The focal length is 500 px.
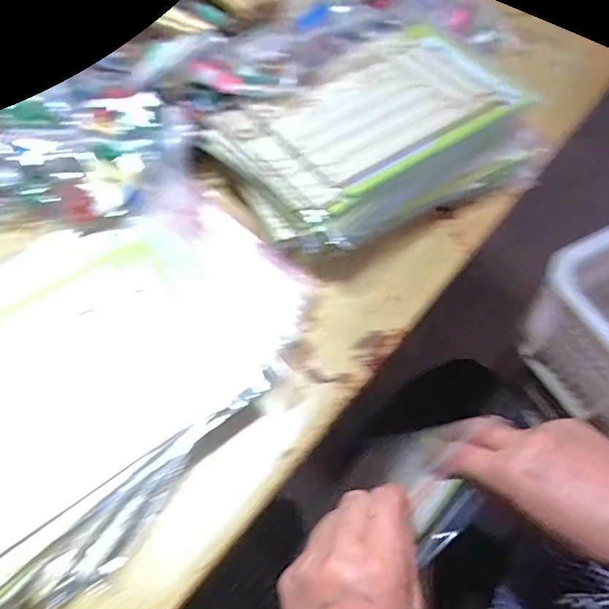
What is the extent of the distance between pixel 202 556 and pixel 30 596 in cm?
8.5

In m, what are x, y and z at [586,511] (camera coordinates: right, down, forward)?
(0.165, 0.121, 0.292)

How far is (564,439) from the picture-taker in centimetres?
31.2

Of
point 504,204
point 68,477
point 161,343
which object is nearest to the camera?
point 68,477

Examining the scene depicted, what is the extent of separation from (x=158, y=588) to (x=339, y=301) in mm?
209

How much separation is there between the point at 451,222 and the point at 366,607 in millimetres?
281

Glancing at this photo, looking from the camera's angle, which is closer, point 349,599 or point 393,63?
point 349,599

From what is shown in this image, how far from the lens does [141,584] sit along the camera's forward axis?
0.864 ft

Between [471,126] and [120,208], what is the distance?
27.8 centimetres

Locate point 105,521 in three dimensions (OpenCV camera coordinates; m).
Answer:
(-0.107, 0.117, 0.269)

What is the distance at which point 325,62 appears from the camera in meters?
0.436

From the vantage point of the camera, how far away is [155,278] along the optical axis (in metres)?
0.334

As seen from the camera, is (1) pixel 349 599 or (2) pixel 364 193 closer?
(1) pixel 349 599

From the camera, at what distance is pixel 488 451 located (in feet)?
1.101

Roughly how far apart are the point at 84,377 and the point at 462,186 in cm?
31.8

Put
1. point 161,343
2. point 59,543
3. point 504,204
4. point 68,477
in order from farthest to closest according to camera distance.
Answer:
point 504,204
point 161,343
point 68,477
point 59,543

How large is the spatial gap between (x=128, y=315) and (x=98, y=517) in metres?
0.121

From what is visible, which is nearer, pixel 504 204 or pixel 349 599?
pixel 349 599

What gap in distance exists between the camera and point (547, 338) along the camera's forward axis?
57.5 cm

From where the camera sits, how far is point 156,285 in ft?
1.091

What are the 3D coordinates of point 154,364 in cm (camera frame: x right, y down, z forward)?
(-9.7, 3.9, 32.3)

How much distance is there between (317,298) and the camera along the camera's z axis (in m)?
0.357

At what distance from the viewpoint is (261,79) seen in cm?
40.0
